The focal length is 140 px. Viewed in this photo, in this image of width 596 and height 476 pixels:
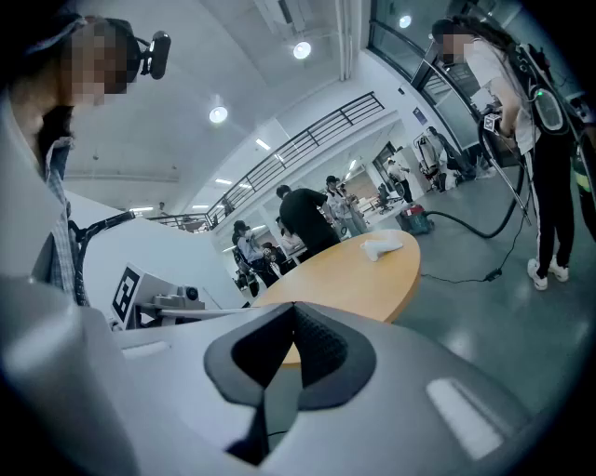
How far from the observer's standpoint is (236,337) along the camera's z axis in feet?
0.20

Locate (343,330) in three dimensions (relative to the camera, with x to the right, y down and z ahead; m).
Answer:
(0.024, 0.051, 0.067)

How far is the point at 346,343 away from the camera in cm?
5.8

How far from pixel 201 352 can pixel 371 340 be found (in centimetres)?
8.0

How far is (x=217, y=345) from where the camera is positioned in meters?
0.05

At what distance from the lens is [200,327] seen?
63 millimetres

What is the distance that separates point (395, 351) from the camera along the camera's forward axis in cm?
4.6

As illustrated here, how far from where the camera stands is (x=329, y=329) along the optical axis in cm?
7.1

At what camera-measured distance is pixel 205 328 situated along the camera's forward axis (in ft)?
0.21

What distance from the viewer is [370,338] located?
57 millimetres

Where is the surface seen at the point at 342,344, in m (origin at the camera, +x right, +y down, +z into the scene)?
(0.021, 0.053, 0.059)

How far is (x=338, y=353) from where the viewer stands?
0.198 feet

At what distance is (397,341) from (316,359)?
0.06 meters

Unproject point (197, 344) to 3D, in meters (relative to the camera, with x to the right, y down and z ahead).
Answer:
(-0.050, 0.052, 0.050)
